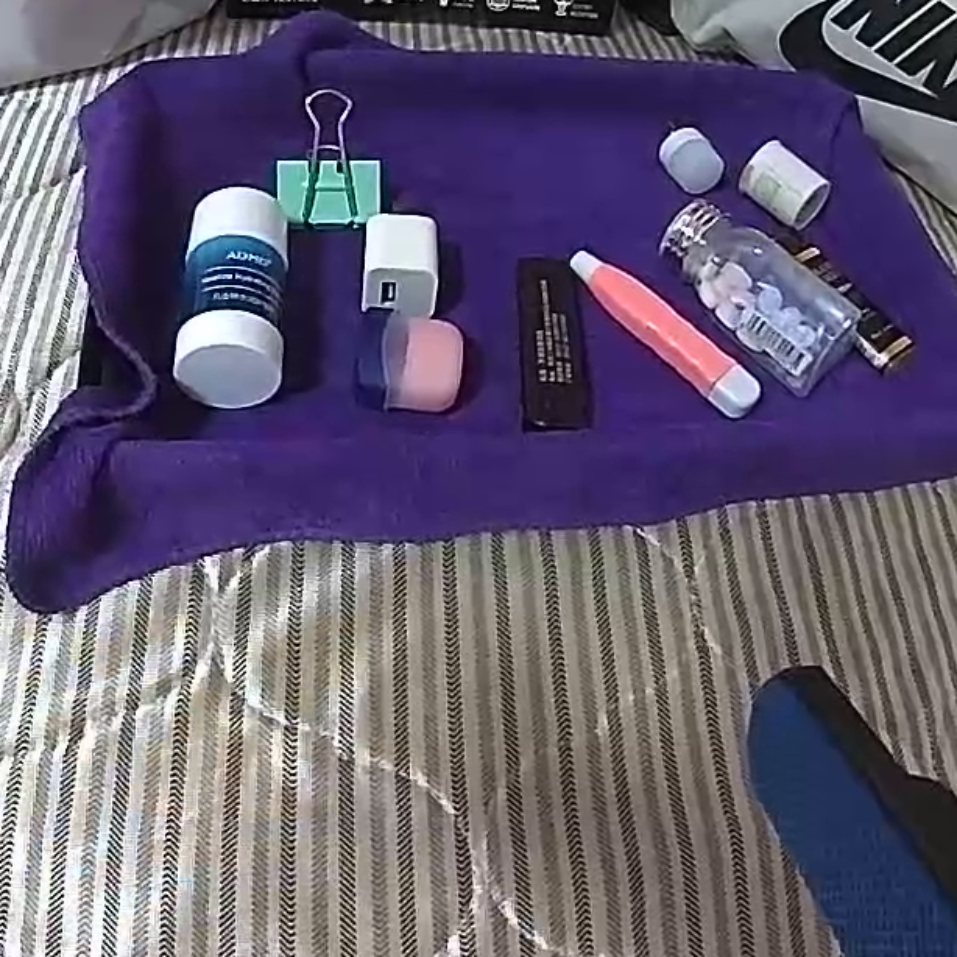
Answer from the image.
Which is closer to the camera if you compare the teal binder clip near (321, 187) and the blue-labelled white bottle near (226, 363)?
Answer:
Looking at the teal binder clip near (321, 187) and the blue-labelled white bottle near (226, 363), what sits nearer the lens is the blue-labelled white bottle.
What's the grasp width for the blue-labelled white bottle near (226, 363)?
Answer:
The blue-labelled white bottle near (226, 363) measures 3.3 centimeters across.
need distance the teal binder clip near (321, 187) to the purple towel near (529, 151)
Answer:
Measured point to point, the teal binder clip near (321, 187) and the purple towel near (529, 151) are 10.2 centimeters apart.
